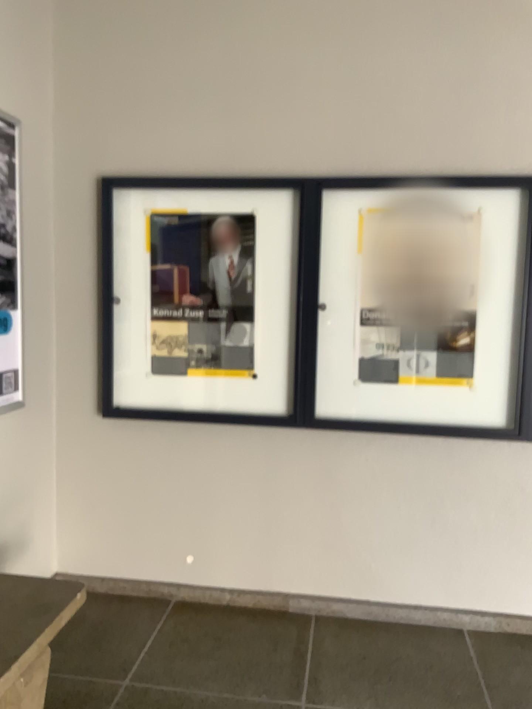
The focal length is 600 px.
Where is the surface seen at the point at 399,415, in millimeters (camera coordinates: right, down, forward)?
(596, 285, 2713)

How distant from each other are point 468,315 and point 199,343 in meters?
1.22

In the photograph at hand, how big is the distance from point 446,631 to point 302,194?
2.03 metres

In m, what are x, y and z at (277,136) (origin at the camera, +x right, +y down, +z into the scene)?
(0.04, -0.97, 2.68)

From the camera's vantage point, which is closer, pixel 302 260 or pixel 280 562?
pixel 302 260

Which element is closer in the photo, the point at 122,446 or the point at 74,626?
the point at 74,626

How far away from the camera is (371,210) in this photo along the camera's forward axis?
8.69 feet

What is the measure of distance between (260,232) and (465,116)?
1004mm

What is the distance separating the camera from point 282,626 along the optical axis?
8.73ft

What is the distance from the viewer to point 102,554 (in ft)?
9.75

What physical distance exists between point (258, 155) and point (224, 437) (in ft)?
4.29

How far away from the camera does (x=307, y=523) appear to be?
2.82 m

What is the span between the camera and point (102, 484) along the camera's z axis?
294 centimetres

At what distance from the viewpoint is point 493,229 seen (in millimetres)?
2574

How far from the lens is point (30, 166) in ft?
8.79

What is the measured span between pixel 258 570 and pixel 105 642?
751 millimetres

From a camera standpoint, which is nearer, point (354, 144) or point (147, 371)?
point (354, 144)

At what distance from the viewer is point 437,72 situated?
2.56 m

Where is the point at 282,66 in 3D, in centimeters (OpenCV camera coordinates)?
(7, -126, 264)

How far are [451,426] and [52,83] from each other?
242 cm

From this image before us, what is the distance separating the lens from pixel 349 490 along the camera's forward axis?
2.78 metres
